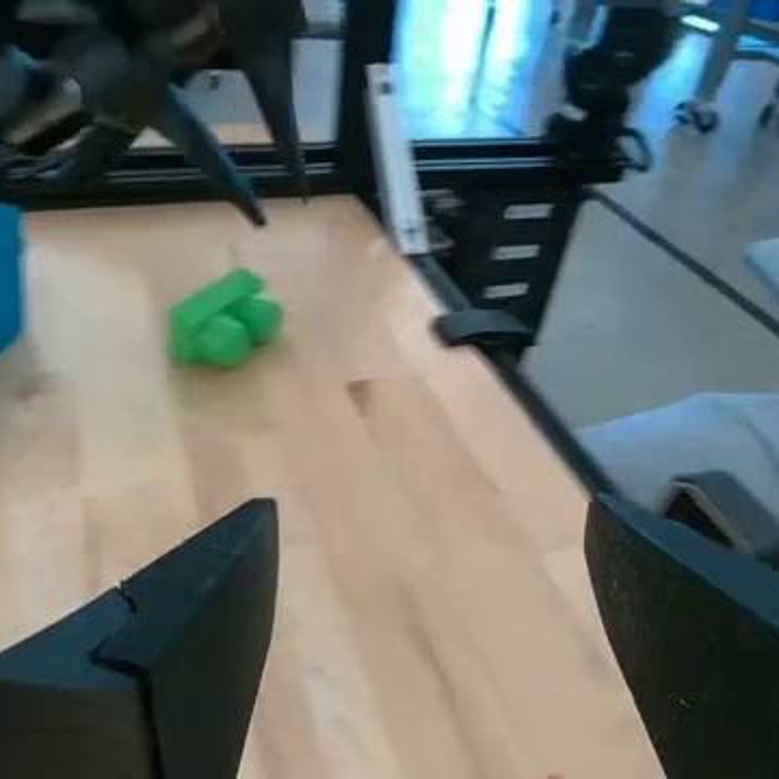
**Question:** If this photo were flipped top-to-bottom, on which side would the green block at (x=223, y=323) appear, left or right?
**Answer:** left

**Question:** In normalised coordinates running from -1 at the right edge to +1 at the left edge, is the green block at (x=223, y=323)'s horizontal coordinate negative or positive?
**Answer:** positive

